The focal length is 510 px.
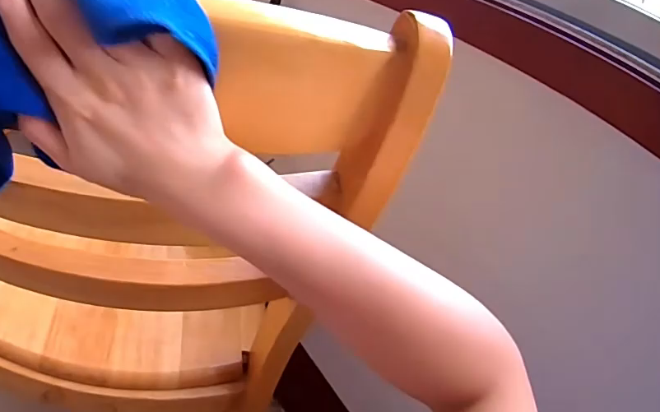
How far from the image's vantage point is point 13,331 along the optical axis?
49.2cm

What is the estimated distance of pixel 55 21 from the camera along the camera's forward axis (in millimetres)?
192

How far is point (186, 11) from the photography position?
0.692ft

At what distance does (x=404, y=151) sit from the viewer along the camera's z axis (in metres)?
0.33

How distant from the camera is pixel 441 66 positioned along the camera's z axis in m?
0.30

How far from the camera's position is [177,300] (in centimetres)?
43.1

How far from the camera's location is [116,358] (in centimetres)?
52.9

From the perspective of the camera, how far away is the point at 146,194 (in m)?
0.25

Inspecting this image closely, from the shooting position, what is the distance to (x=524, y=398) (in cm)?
30.5

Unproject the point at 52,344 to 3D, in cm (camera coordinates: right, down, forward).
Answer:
(-30.8, 16.7, 50.7)
